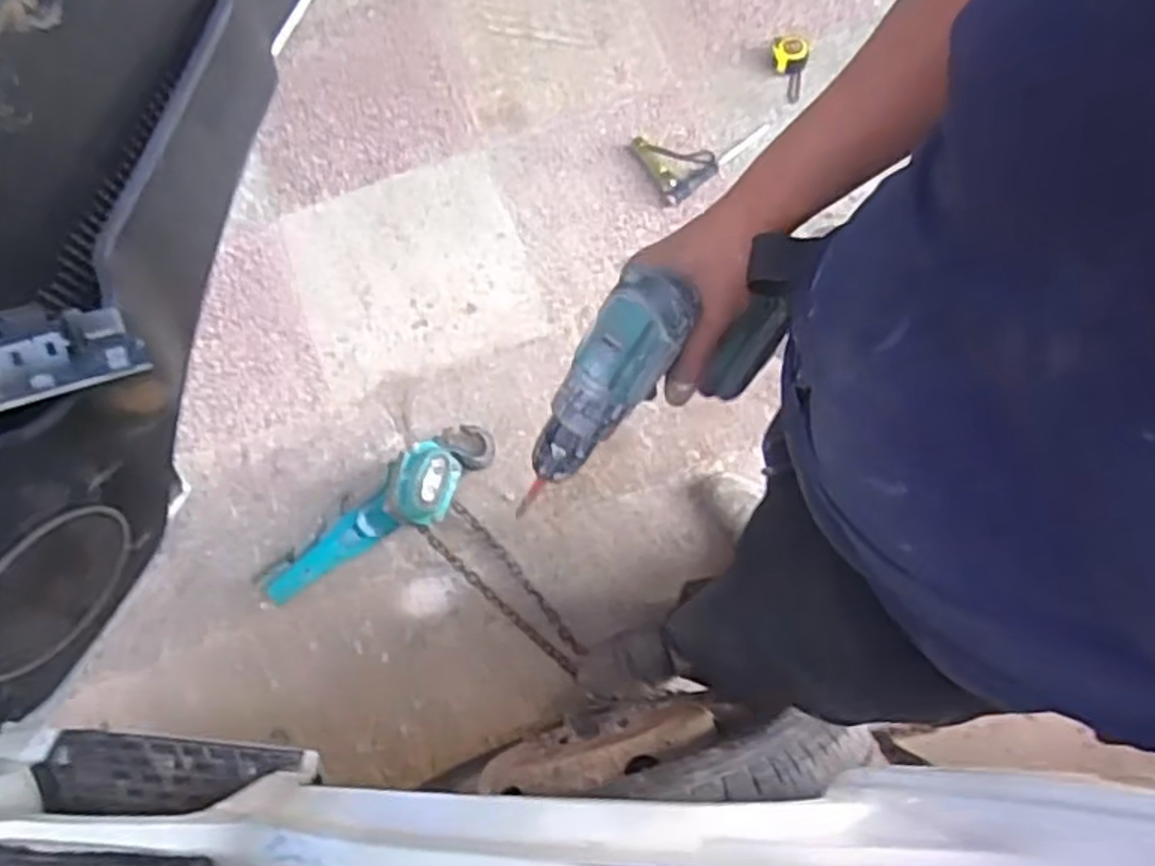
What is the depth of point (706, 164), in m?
1.563
